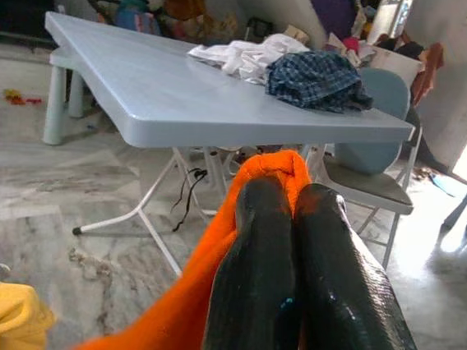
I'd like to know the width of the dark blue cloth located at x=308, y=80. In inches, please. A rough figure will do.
Maybe 5 in.

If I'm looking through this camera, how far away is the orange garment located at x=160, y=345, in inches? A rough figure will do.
About 3 in.

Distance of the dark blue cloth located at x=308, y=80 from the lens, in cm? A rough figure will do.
It's 74 cm away.

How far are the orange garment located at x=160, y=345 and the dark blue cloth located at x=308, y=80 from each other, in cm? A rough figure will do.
Around 72 cm, point to point.

